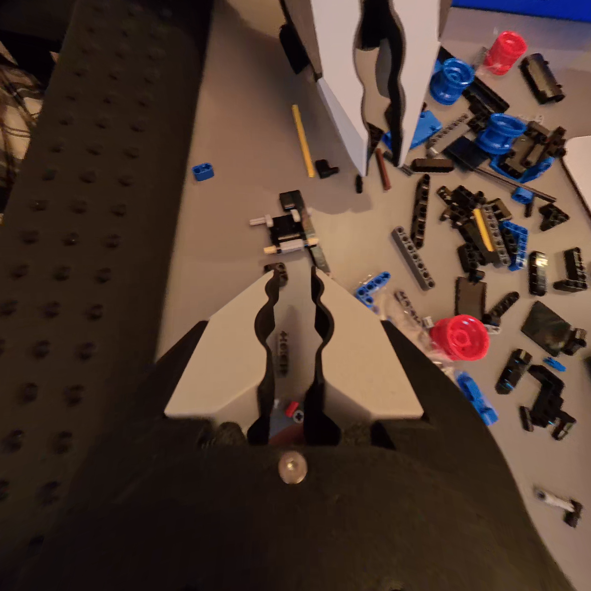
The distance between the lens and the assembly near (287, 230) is eighteen centimetres.
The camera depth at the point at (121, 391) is fourteen centimetres.
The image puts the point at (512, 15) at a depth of twenty-nine centimetres.
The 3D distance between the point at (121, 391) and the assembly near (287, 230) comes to fourteen centimetres.
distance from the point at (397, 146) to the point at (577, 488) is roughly twenty-seven centimetres
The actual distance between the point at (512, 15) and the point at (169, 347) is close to fifty-one centimetres.
